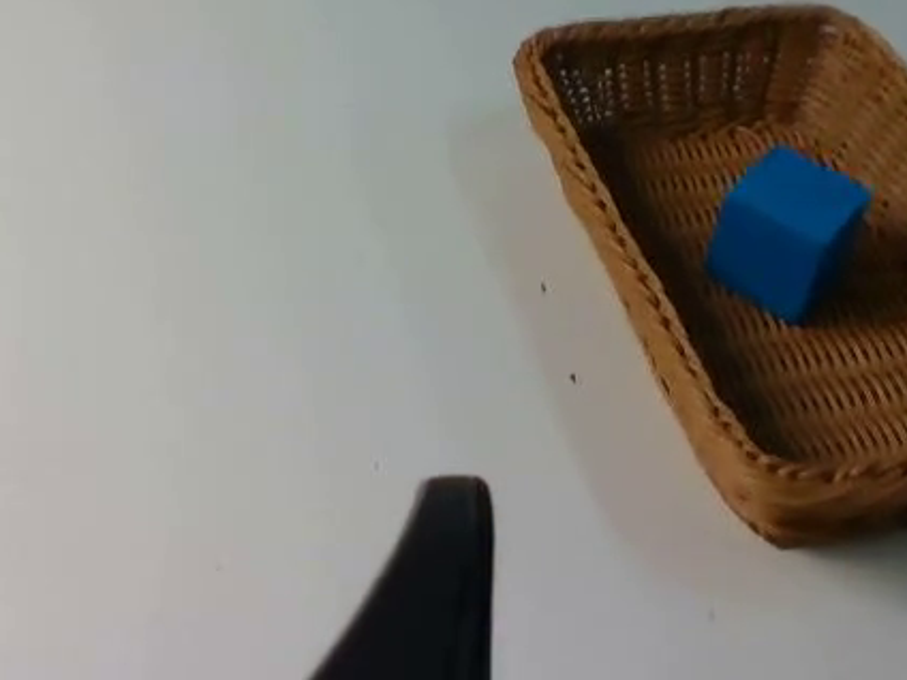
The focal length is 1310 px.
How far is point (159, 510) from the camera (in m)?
0.503
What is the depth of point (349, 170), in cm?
66.5
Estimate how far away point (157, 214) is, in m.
0.628
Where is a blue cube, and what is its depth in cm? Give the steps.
Pixel: (794, 210)
Opposite edges: (750, 298), (817, 164)
Span in the image = √((817 - 750)² + (298 - 164)²) = 150 px
True span ≈ 6.7 cm
Depth = focal length · true span / span in the image = 1310 · 6.7 / 150 = 58.5 cm
